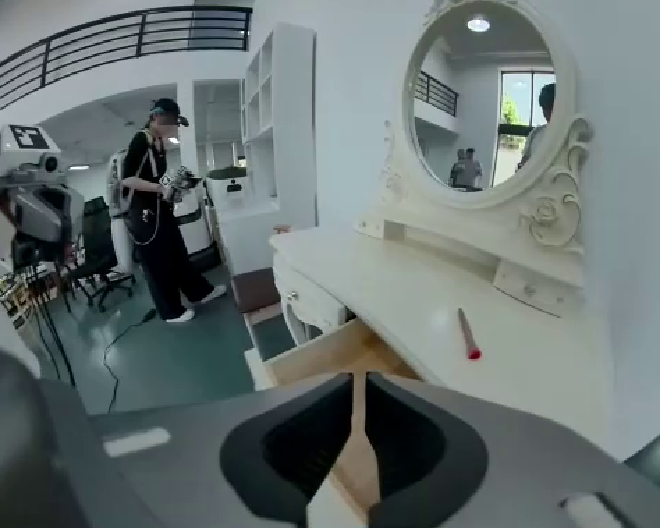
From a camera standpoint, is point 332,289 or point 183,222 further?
point 183,222

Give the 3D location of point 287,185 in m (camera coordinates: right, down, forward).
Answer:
(-0.267, -0.478, 1.266)

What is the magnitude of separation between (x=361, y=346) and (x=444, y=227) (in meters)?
0.39

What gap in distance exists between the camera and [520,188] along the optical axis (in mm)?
371

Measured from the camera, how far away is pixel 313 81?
1081mm

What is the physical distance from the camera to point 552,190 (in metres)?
0.31

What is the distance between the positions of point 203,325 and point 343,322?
144.7 centimetres

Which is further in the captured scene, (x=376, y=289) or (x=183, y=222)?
(x=183, y=222)

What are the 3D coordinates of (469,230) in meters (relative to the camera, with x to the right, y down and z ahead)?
(0.378, -0.097, 0.494)

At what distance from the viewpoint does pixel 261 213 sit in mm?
1244

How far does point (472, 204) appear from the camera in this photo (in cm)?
48.8

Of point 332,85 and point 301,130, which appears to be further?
point 301,130

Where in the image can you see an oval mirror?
[482, 96]

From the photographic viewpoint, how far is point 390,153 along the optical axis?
28.21 inches

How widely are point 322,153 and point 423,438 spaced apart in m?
1.35

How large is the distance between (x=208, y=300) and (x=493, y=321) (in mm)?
2005

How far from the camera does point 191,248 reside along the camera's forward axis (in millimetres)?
2172

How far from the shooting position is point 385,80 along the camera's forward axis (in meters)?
0.64
